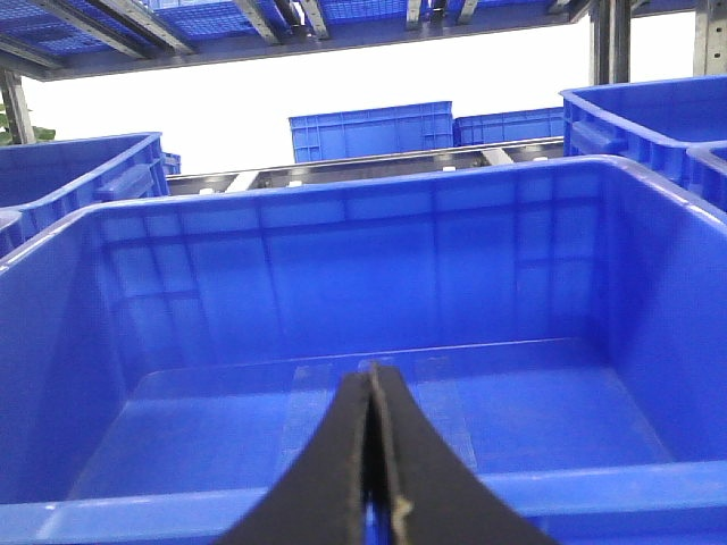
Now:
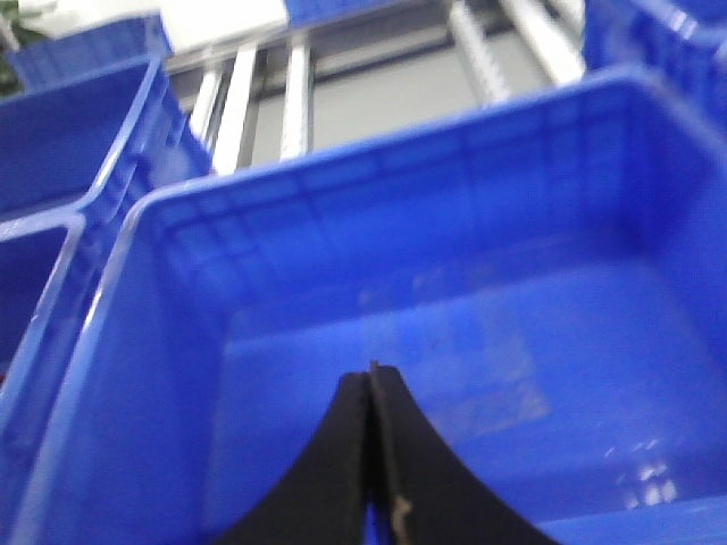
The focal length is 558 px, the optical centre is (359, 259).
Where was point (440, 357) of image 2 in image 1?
hidden
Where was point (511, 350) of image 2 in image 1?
[458, 439]
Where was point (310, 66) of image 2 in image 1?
hidden
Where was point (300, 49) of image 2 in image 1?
[298, 183]
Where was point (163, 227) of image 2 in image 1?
[102, 241]
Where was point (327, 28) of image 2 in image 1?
[328, 167]
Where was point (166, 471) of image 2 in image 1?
out of view
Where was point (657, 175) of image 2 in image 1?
[626, 262]
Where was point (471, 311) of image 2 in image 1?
[419, 397]
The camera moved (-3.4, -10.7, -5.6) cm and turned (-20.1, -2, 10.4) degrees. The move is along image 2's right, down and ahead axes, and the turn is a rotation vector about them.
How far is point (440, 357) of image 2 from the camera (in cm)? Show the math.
Same point in image 1: hidden, so can't triangulate
Depth ≈ 48.0 cm
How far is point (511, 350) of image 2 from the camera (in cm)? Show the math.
Same point in image 1: (458, 439)
Lens distortion: small
Corrected for the turn = (458, 439) rotated by (20.1, 2, -10.4) degrees = (486, 217)
Parallax in y = 217 - 350 = -133 px
Pixels from centre = 217 - 259 = -42 px
Depth = (focal length * move down - pixels from centre * move ahead) / parallax = (558 * (-10.7) - (-42) * (-5.6)) / (-133) = (-5970.6 - 235.2) / (-133) = -6205.8 / (-133) = 46.7 cm
